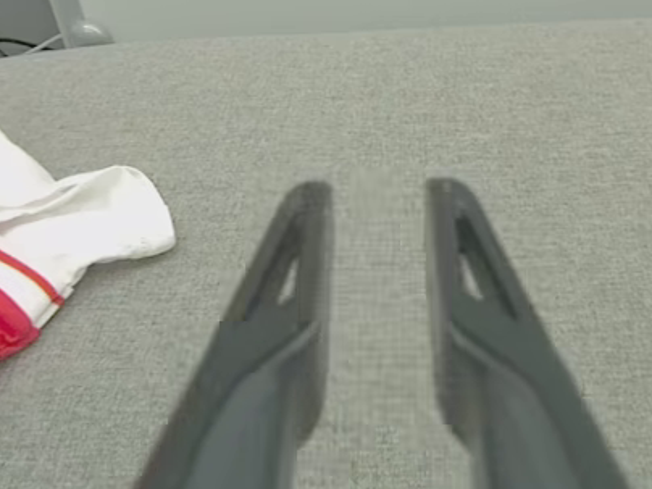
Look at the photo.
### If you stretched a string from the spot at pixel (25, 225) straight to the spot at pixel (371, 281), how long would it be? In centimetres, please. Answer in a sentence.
The distance is about 13.7 centimetres.

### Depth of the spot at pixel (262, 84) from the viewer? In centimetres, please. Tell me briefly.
Roughly 41.4 centimetres from the viewpoint.

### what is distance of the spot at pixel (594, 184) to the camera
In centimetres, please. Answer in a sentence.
The depth is 32.2 centimetres.

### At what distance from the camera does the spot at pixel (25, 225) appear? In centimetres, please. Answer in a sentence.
It's 31.1 centimetres away.

